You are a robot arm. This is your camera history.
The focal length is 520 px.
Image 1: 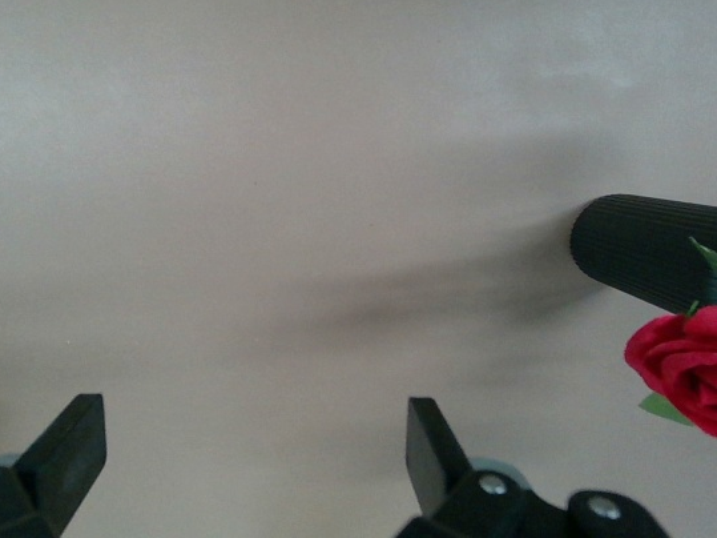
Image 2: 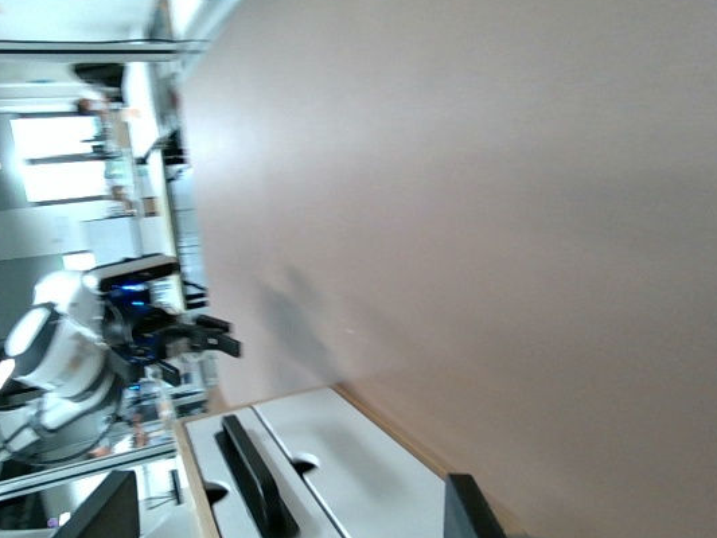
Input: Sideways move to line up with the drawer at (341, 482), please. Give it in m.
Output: Right 0.023 m
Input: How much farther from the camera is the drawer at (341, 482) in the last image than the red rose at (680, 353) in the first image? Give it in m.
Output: 0.233 m
